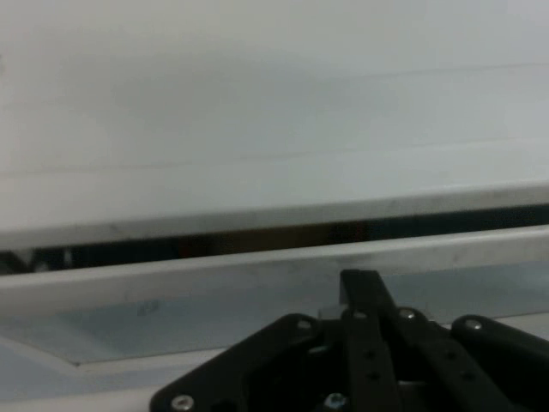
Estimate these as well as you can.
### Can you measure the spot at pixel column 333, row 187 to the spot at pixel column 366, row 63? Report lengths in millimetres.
~60 millimetres

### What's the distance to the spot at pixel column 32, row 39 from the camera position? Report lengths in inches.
It's about 8.4 inches away.

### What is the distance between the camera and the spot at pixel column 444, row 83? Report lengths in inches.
Close to 8.1 inches.

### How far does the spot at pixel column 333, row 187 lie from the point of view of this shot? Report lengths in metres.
Depth: 0.183 metres.

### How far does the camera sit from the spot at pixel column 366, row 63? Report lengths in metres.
It's roughly 0.211 metres from the lens.

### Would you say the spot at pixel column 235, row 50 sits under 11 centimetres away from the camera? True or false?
false

